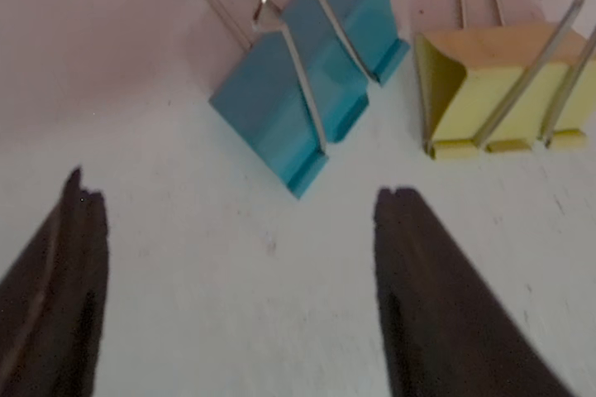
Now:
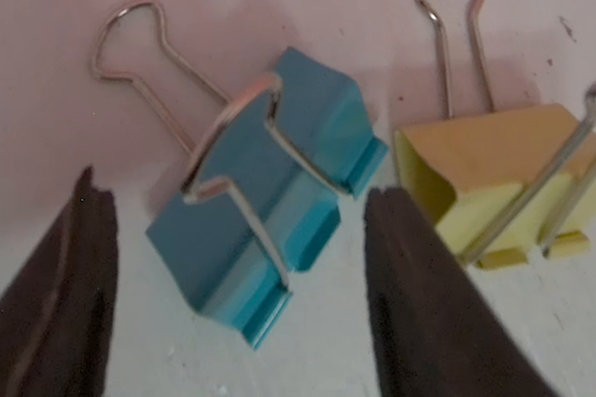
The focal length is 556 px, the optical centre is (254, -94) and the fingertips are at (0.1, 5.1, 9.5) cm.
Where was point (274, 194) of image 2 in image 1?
[317, 45]
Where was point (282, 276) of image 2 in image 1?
[321, 143]
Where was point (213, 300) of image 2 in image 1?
[266, 142]
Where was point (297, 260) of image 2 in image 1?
[332, 133]
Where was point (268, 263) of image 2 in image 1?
[310, 127]
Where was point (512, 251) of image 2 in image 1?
[517, 141]
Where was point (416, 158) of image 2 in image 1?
[433, 51]
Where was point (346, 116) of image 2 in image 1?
[375, 12]
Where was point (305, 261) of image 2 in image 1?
[339, 134]
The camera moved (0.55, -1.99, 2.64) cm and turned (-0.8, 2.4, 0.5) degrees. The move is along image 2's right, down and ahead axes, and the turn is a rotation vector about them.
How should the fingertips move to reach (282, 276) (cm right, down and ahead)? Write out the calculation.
Match in image 1: (321, 143)
Lens distortion: small
Without the rotation = (321, 143) rotated by (0.8, -2.4, -0.5) degrees = (299, 132)
Disparity in y = 132 - 276 = -144 px
Pixels from centre = 132 - (-94) = 226 px
Depth = (focal length · move down - pixels from centre · move ahead) / disparity = (556 · (-1.99) - 226 · 2.64) / (-144) = (-1106.44 - 596.64) / (-144) = -1703.08 / (-144) = 11.8 cm
Right of the camera ≈ 0.6 cm
Down from the camera ≈ 7.3 cm
Offset = (right, down, depth) - fingertips = (0.6, 7.3, 11.8) - (0.1, 5.1, 9.5) = (0.5, 2.2, 2.3) cm
Between the fingers? no
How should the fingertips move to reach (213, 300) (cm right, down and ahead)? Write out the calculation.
Match in image 1: (266, 142)
Lens distortion: small
Without the rotation = (266, 142) rotated by (0.8, -2.4, -0.5) degrees = (245, 133)
Disparity in y = 133 - 300 = -167 px
Pixels from centre = 133 - (-94) = 227 px
Depth = (focal length · move down - pixels from centre · move ahead) / disparity = (556 · (-1.99) - 227 · 2.64) / (-167) = (-1106.44 - 599.28) / (-167) = -1705.72 / (-167) = 10.2 cm
Right of the camera ≈ -0.7 cm
Down from the camera ≈ 6.8 cm
Offset = (right, down, depth) - fingertips = (-0.7, 6.8, 10.2) - (0.1, 5.1, 9.5) = (-0.8, 1.7, 0.7) cm
Between the fingers? no
